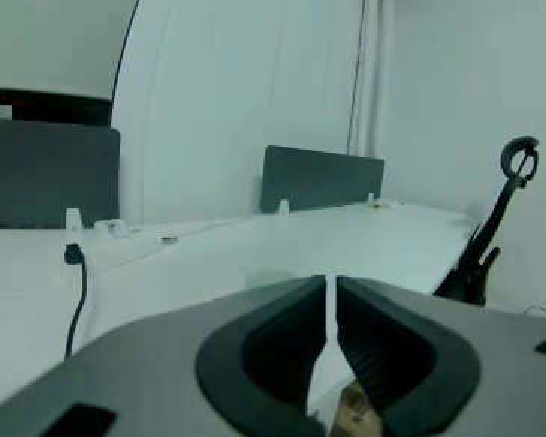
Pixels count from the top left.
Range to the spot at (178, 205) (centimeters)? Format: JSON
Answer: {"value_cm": 75.6}
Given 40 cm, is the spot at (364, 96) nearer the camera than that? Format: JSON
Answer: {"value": false}
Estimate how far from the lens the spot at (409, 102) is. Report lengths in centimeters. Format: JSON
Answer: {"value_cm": 110.9}
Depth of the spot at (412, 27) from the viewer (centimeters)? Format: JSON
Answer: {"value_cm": 96.0}
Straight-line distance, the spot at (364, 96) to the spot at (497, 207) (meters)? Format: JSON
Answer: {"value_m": 0.895}
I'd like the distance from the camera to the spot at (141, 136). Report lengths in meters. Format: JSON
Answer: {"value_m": 0.631}
